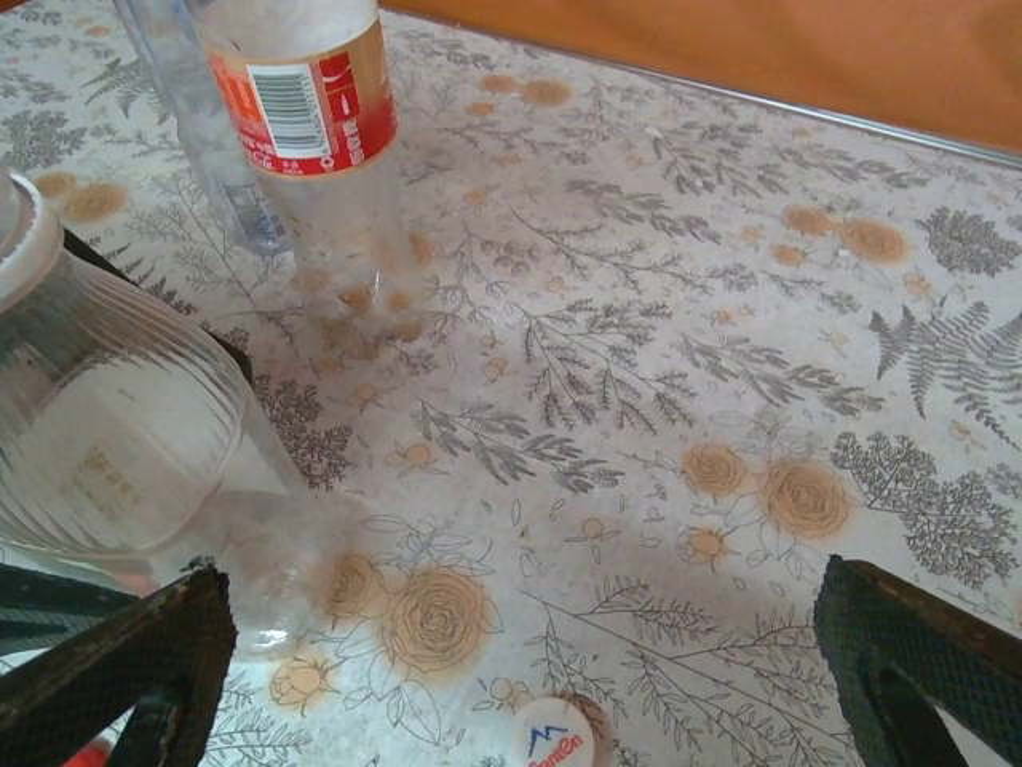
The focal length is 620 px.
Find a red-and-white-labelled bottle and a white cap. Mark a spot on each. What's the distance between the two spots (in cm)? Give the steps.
Red-and-white-labelled bottle: pixel (312, 98), depth ≈ 20.8 cm
White cap: pixel (550, 739), depth ≈ 21.6 cm
Difference across the image ≈ 23.5 cm
Depth difference = 21.6 - 20.8 = 0.8 cm
Straight-line distance = √(difference across the image² + depth difference²) = √(23.5² + 0.8²) = 23.5 cm
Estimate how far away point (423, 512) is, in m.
0.280
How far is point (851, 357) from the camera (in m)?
0.330
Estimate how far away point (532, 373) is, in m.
0.325
